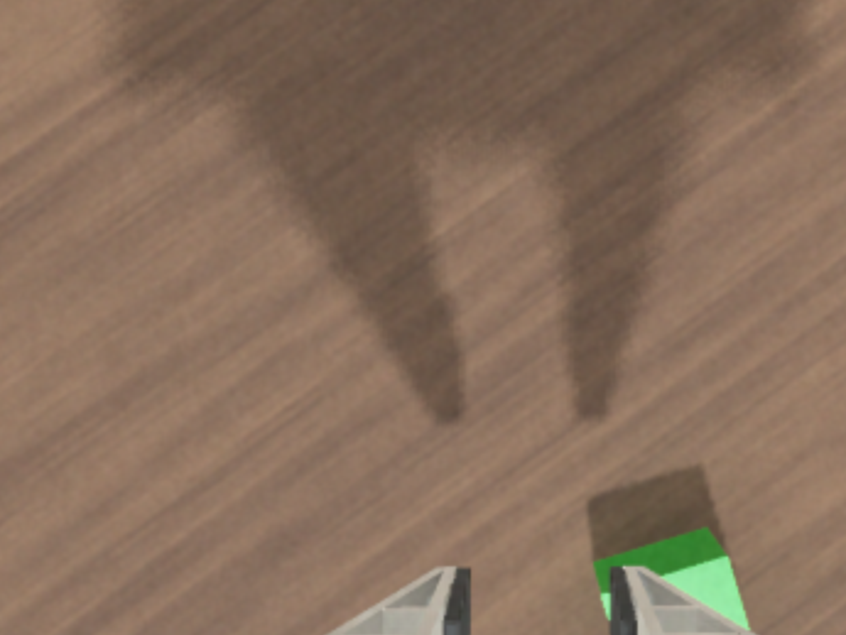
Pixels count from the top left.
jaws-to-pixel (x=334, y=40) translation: Left 34 millimetres; up 83 millimetres; forward 42 millimetres.
